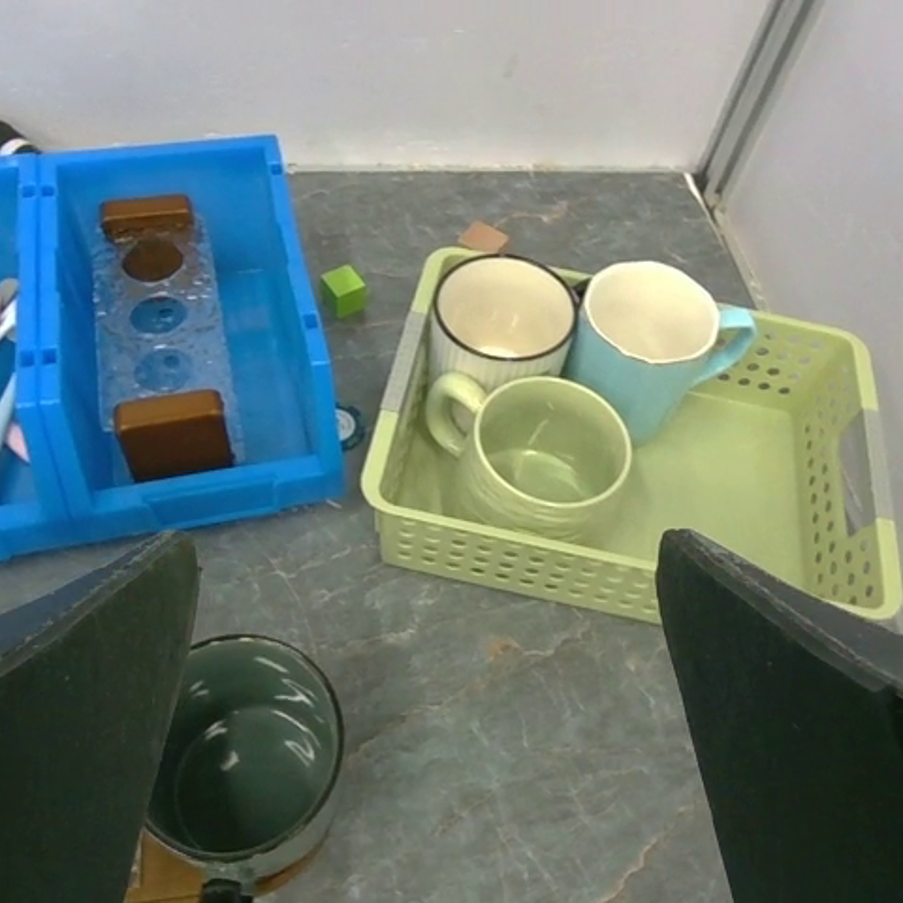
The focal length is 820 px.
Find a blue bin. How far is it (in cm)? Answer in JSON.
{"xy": [224, 170], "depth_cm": 54.5}
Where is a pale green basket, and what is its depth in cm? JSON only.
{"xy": [762, 469], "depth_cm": 56.5}
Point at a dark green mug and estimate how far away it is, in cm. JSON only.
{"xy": [253, 753], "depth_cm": 40.4}
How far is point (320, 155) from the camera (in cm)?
72.2
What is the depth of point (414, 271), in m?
0.65
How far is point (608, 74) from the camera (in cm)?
69.2
